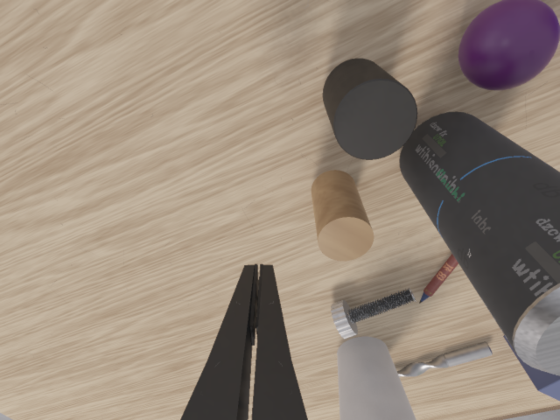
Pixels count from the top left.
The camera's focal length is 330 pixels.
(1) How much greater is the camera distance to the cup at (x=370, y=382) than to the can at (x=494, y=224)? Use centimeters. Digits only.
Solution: 15.0
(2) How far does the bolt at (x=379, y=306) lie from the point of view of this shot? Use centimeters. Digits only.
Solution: 26.4
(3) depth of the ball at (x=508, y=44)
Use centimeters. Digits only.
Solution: 14.3
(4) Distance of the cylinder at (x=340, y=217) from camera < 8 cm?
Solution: No
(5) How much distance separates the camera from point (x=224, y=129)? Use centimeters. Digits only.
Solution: 20.4
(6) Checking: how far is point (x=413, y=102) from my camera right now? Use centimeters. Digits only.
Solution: 14.3
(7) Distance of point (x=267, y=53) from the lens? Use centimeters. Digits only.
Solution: 18.0
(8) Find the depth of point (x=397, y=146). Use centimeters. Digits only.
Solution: 15.3
